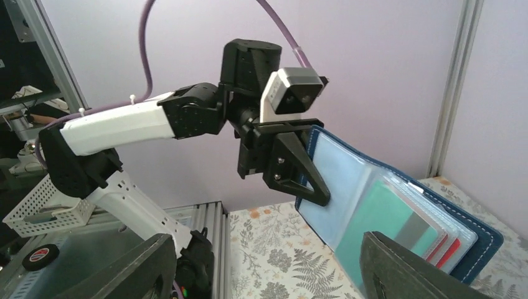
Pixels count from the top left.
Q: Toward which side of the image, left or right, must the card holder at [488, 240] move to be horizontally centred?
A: left
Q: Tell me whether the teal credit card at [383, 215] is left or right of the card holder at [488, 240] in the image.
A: left
